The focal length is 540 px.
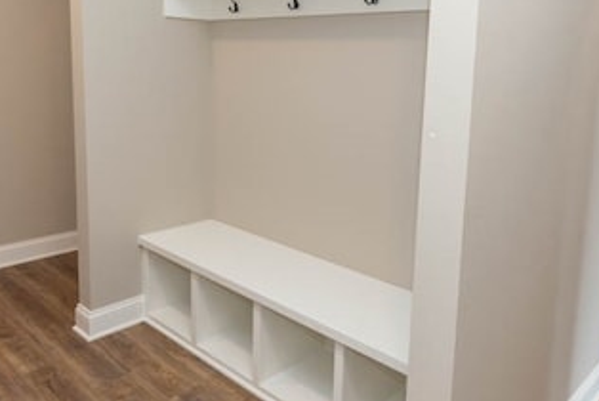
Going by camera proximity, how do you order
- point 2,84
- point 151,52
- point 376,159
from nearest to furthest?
point 376,159 → point 151,52 → point 2,84

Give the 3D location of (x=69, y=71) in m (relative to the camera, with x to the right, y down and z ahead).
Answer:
(-1.56, -0.89, 3.69)

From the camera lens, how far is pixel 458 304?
4.31ft

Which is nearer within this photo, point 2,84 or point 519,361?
point 519,361

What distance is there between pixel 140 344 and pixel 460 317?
6.04 feet

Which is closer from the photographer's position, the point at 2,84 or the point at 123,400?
the point at 123,400

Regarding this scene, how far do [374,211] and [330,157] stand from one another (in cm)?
32

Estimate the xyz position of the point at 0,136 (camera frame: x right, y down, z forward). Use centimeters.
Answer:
(-188, -42, 348)

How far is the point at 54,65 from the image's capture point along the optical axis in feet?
11.8

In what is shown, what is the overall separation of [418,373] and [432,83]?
0.73 m

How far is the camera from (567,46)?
60.3 inches

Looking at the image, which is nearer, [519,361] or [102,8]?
[519,361]

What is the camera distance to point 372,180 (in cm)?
228

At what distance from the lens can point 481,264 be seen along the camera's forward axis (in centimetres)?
137

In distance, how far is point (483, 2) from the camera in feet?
3.76

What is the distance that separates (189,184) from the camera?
3.00 meters

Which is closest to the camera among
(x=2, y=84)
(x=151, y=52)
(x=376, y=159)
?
(x=376, y=159)

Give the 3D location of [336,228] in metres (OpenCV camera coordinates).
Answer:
(0.17, 0.11, 2.48)

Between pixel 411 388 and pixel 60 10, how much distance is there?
3.28 meters

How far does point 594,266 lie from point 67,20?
11.2 ft

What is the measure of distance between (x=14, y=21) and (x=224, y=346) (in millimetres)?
2422

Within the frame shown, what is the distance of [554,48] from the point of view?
1.46 metres

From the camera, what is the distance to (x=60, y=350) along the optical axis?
266 cm
